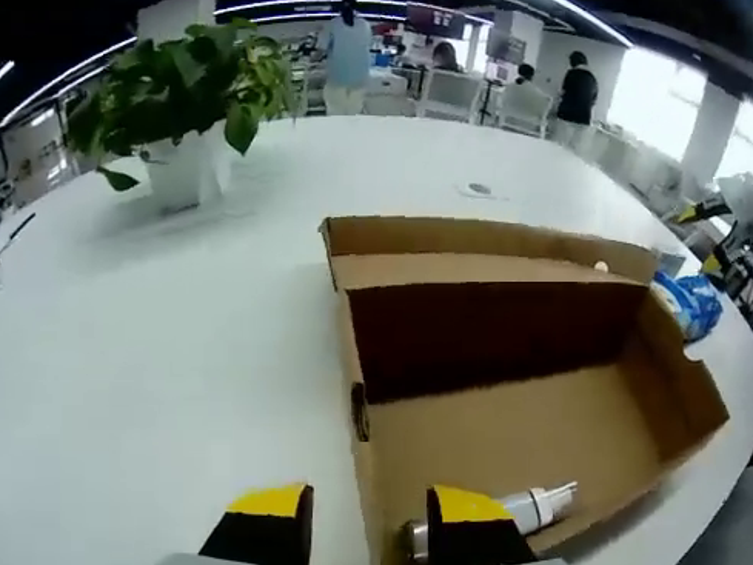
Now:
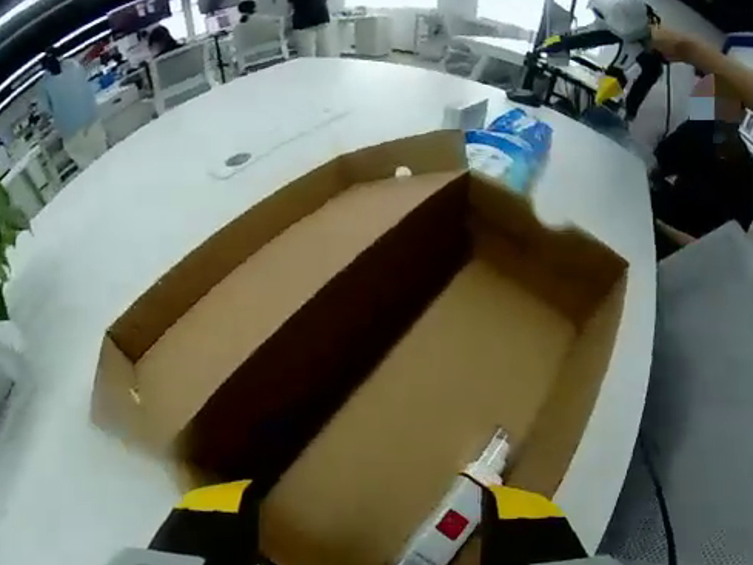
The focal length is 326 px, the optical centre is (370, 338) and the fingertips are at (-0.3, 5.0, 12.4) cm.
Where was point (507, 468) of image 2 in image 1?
[561, 514]
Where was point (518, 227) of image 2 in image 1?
[663, 338]
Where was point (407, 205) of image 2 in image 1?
[600, 279]
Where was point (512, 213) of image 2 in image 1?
[664, 325]
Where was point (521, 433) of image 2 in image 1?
[586, 497]
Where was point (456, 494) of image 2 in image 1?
[516, 502]
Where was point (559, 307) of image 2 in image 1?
[654, 430]
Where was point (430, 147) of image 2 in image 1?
[630, 258]
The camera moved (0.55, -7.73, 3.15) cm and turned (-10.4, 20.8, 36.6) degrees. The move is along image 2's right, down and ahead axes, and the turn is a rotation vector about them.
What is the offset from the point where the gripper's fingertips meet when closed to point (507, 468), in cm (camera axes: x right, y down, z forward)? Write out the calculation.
Same point in image 1: (561, 514)
Lens distortion: significant, but it mostly cancels in the depth
With the camera's turn undone = (561, 514) rotated by (10.4, -20.8, -36.6) degrees = (462, 342)
Parallax in y = 342 - 468 = -126 px
Pixels from centre = 342 - 338 = 4 px
Depth = (focal length × move down - pixels from centre × move ahead) / parallax = (326 × (-7.73) - 4 × 3.15) / (-126) = (-2519.98 - 12.6) / (-126) = -2532.58 / (-126) = 20.1 cm
Right of the camera ≈ 9.6 cm
Down from the camera ≈ 9.1 cm
Offset = (right, down, depth) - fingertips = (9.6, 9.1, 20.1) - (-0.3, 5.0, 12.4) = (9.9, 4.1, 7.7) cm
Between the fingers? no
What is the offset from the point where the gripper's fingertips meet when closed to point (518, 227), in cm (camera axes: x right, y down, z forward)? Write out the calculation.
Same point in image 1: (663, 338)
Lens distortion: too large to triangulate
Depth ≈ 23.9 cm
Right of the camera ≈ 12.2 cm
Down from the camera ≈ -9.2 cm
Offset = (right, down, depth) - fingertips = (12.2, -9.2, 23.9) - (-0.3, 5.0, 12.4) = (12.5, -14.2, 11.5) cm
Between the fingers? no
